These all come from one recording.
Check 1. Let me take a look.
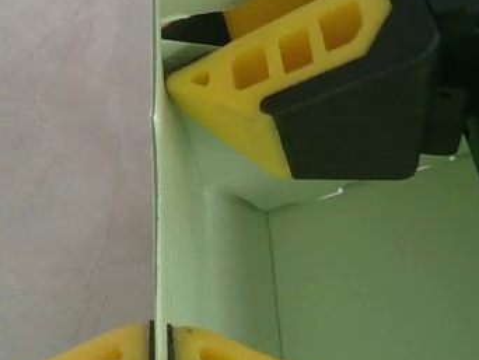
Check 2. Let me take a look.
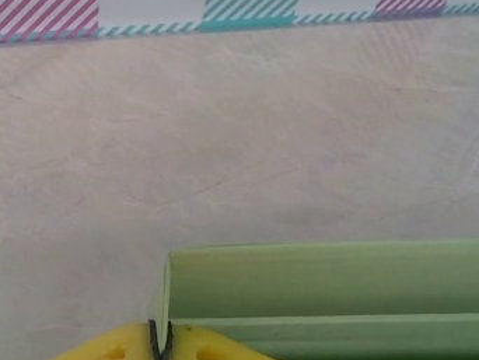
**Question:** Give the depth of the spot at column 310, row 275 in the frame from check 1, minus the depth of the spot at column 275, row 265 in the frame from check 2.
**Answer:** 95 millimetres

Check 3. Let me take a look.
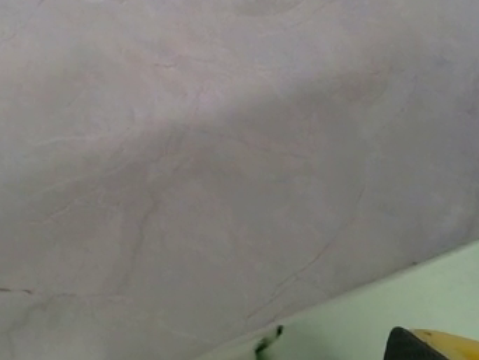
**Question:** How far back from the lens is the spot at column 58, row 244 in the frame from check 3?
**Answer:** 192 millimetres

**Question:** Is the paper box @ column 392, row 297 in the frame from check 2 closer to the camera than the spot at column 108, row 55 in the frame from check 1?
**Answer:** Yes

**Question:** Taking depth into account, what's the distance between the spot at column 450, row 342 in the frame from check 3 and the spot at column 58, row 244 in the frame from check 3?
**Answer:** 141 millimetres

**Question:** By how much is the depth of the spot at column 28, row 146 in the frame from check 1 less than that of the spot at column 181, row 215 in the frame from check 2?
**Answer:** 40 millimetres

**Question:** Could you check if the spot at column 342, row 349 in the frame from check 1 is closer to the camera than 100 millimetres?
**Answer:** No

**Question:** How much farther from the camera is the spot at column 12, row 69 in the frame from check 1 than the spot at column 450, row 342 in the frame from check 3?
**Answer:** 155 millimetres

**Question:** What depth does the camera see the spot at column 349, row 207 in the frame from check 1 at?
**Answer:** 216 millimetres

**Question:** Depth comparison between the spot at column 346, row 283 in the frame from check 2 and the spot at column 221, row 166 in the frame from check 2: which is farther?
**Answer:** The spot at column 221, row 166 in the frame from check 2

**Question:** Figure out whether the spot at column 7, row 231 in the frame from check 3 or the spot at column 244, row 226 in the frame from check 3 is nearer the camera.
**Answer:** The spot at column 7, row 231 in the frame from check 3

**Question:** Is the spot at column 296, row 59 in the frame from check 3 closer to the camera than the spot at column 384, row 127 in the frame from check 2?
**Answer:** Yes

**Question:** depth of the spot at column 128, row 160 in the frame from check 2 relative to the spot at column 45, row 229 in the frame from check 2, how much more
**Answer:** 46 millimetres

